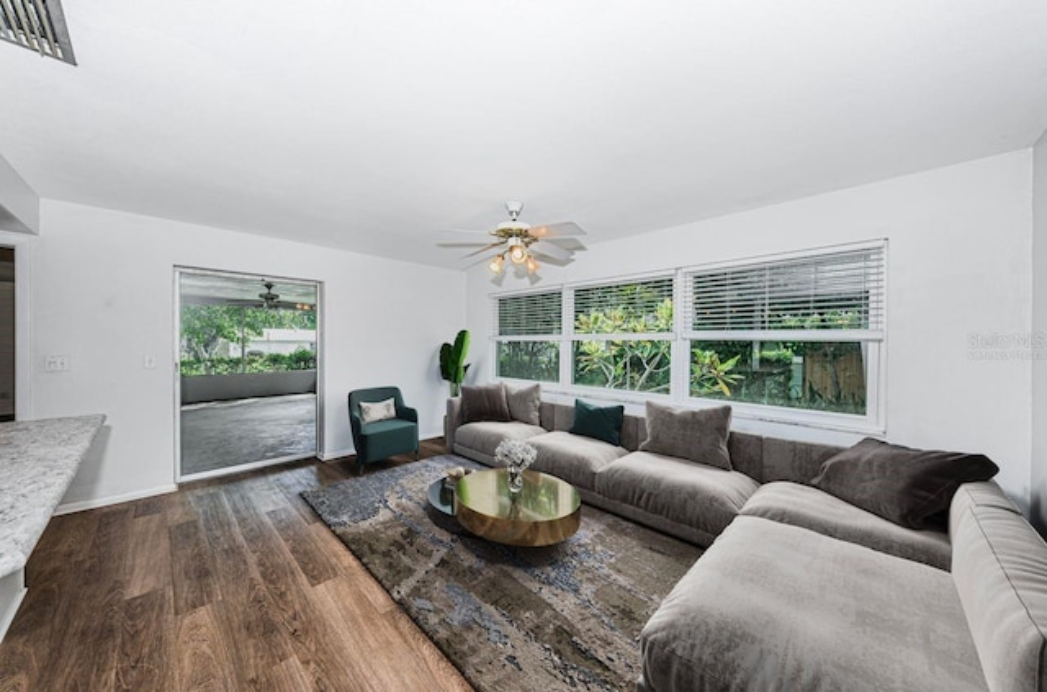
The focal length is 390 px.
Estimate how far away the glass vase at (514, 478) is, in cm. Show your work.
Opposite edges: (514, 464), (516, 496)
Actual size ≈ 23.2 cm
Size in pixels = √((516 − 514)² + (496 − 464)²) = 32 px
Depth = focal length × actual size / size in pixels = 390 × 23.2 / 32 = 282.8 cm
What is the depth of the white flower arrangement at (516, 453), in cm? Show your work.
Opposite edges: (494, 455), (537, 455)
Actual size ≈ 31.1 cm
Size in pixels = 537 − 494 = 43 px
Depth = focal length × actual size / size in pixels = 390 × 31.1 / 43 = 282.1 cm
